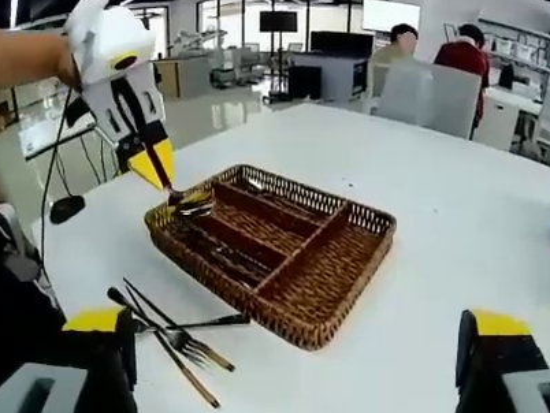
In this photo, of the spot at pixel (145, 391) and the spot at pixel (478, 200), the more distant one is the spot at pixel (478, 200).
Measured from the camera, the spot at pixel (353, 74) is 160.1 inches away.
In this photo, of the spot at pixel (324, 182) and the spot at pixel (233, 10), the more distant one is the spot at pixel (233, 10).
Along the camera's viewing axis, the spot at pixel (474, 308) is 13.5 inches out.
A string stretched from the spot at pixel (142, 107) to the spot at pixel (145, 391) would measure 11.9 inches.
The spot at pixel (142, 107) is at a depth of 9.9 inches.
